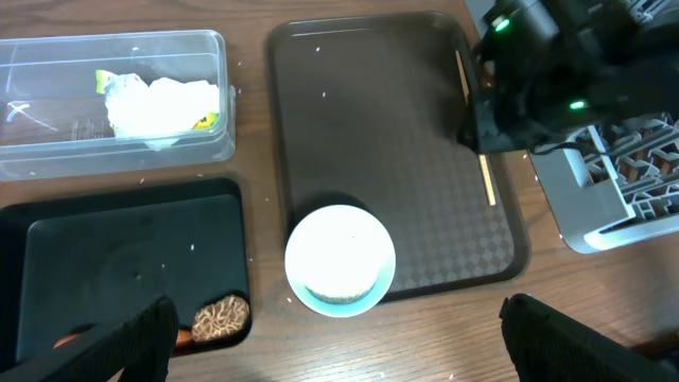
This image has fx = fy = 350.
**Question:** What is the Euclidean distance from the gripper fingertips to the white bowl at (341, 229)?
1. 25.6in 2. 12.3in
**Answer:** 2

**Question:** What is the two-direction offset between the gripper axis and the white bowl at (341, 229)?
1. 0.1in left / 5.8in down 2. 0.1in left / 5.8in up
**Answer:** 1

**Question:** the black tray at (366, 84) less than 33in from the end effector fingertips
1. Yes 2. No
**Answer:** 1

